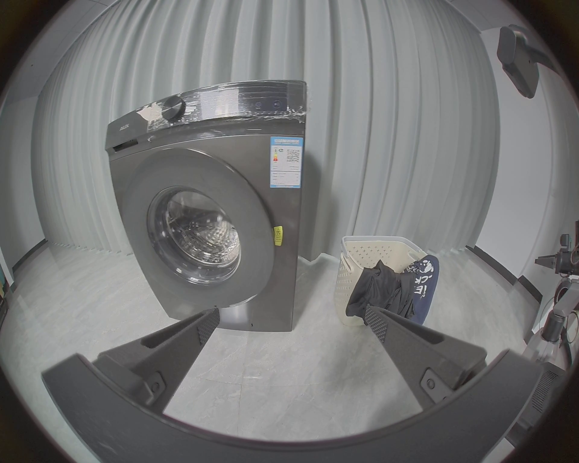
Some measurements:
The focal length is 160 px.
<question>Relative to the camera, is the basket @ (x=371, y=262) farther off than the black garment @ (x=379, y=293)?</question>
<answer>Yes</answer>
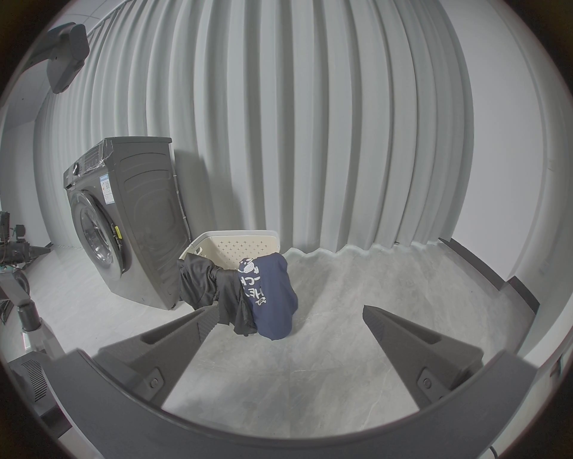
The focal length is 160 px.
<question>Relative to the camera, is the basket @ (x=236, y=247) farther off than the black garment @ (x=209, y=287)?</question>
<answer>Yes</answer>
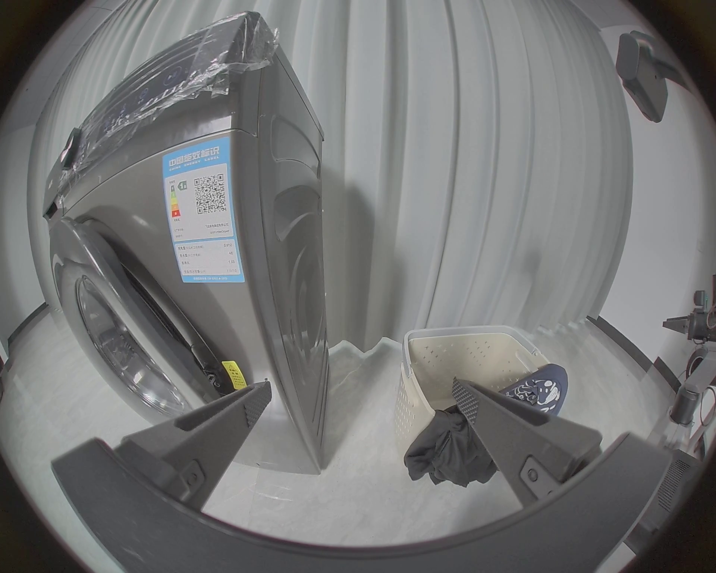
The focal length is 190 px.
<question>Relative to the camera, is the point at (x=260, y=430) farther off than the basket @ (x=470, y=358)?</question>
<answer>No</answer>
